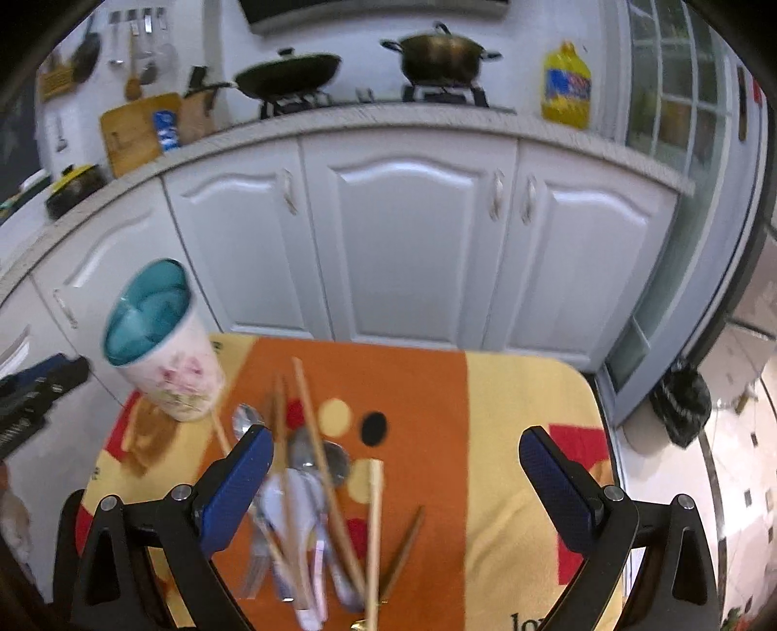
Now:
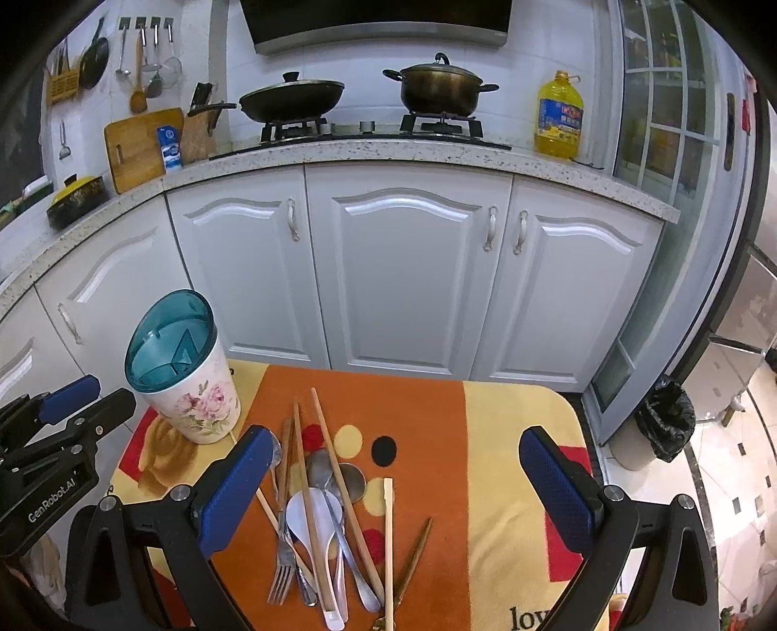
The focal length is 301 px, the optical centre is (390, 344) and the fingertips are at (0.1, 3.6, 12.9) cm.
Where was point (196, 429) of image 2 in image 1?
[173, 404]
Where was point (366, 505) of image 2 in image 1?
[350, 490]
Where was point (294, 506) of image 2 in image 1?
[271, 489]
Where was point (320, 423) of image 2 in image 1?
[302, 395]
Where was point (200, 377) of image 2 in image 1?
[174, 348]
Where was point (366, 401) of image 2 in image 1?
[356, 372]
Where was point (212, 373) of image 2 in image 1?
[188, 344]
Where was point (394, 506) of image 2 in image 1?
[382, 492]
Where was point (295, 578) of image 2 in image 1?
[270, 570]
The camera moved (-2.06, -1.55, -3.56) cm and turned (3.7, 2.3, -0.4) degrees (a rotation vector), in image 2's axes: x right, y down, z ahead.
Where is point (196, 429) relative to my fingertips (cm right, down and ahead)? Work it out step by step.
Same point in image 1: (173, 404)
Lens distortion: too large to triangulate
Estimated depth ≈ 26.9 cm
Right of the camera ≈ -21.3 cm
Down from the camera ≈ 9.3 cm
From the fingertips = (right, down, depth) − fingertips = (-21.3, 9.3, 26.9) − (0.1, 3.6, 12.9) = (-21.4, 5.7, 14.0) cm
Between the fingers? no
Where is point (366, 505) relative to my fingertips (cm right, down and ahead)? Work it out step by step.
Same point in image 1: (350, 490)
Lens distortion: large, but it has little effect on this depth
With the camera's turn undone = (350, 490) rotated by (-3.7, -2.3, 0.4) degrees = (335, 516)
Parallax in x = 335 − 366 = -31 px
Pixels from centre = 335 − 390 = -55 px
Depth = (focal length × move right − pixels from centre × move ahead) / parallax = (301 × (-2.06) − (-55) × (-3.56)) / (-31) = (-620.06 − 195.8) / (-31) = -815.86 / (-31) = 26.3 cm
Right of the camera ≈ -2.4 cm
Down from the camera ≈ 15.7 cm
From the fingertips = (right, down, depth) − fingertips = (-2.4, 15.7, 26.3) − (0.1, 3.6, 12.9) = (-2.5, 12.1, 13.4) cm
Between the fingers? no
